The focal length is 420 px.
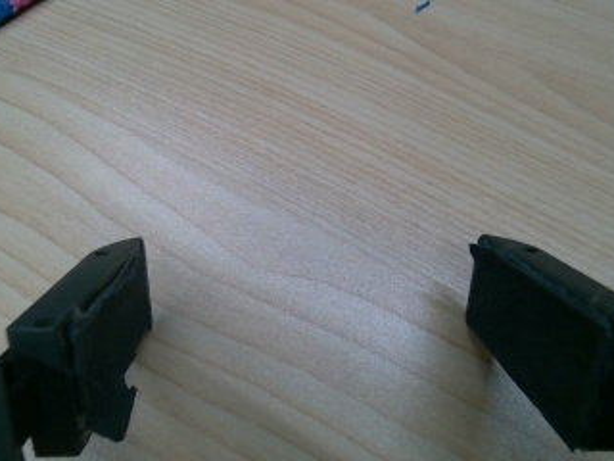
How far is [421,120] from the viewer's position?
0.14 m

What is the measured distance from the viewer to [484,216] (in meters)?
0.12

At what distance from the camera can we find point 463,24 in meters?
0.16

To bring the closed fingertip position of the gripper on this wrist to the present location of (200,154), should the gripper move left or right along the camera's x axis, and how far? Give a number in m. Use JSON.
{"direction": "left", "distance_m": 0.032}

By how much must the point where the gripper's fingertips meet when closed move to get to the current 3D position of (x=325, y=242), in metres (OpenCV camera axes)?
(0.005, -0.005, 0.002)

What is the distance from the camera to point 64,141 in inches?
4.92

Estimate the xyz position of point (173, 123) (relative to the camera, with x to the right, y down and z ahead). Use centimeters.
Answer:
(-4.3, -3.4, 13.1)

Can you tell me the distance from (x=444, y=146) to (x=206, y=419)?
0.341ft

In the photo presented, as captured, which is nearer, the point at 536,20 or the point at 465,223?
the point at 465,223

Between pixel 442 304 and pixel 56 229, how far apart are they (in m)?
0.11

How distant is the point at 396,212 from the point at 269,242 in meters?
0.04

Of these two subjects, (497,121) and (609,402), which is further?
(497,121)

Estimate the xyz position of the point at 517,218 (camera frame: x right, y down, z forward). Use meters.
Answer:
(0.059, -0.004, 0.123)

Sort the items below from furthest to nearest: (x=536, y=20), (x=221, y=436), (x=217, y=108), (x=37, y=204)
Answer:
(x=536, y=20)
(x=217, y=108)
(x=37, y=204)
(x=221, y=436)

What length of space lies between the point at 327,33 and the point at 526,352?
128 millimetres

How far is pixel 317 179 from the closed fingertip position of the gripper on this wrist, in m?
0.03

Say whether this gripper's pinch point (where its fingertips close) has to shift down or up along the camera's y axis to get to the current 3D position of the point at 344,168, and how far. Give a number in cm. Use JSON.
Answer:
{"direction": "up", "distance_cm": 2.7}

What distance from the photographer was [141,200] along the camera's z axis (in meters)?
0.12

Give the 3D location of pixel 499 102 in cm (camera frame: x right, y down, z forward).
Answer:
(6.4, -4.3, 14.5)

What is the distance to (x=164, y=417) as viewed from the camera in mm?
90

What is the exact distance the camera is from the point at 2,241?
107mm

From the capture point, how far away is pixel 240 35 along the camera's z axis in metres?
0.15

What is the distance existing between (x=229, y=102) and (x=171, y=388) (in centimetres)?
9.1

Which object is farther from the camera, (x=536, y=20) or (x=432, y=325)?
(x=536, y=20)

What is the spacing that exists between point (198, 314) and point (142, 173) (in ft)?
0.16

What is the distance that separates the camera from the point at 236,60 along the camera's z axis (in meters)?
0.15

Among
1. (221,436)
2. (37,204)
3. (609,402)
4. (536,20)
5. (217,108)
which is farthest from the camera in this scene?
(536,20)
